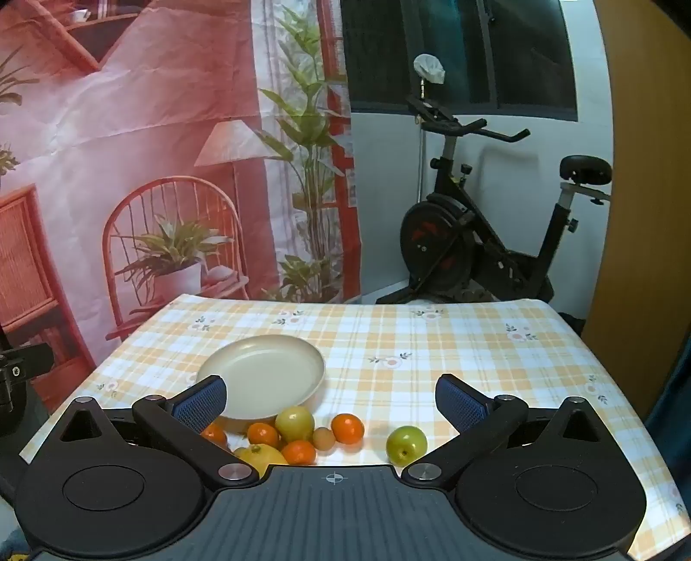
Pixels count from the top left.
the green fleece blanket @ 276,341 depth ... no green fleece blanket visible
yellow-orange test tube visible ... no
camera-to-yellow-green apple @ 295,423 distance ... 34.8 cm
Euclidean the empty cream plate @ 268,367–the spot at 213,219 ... 52.6 cm
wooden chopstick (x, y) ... not in frame
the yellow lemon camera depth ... 27.6 cm
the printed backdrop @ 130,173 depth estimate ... 62.8 cm
